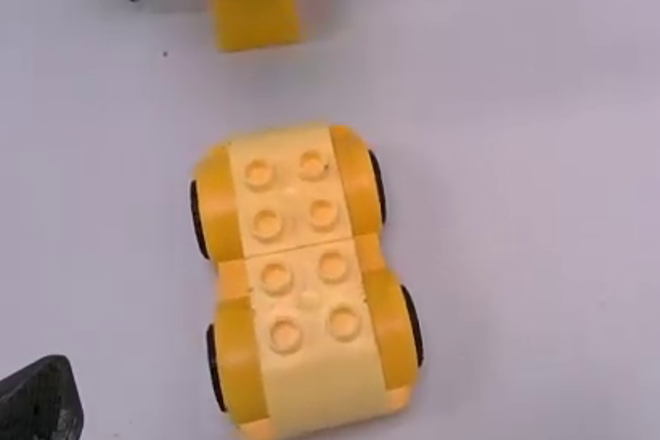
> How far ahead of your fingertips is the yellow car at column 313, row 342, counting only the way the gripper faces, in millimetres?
roughly 60 mm
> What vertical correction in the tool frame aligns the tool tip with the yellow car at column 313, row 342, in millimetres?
down: 45 mm
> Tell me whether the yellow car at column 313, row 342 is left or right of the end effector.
left
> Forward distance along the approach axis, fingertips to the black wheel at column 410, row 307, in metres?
roughly 0.079 m
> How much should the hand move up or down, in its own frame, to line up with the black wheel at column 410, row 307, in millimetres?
down: 49 mm
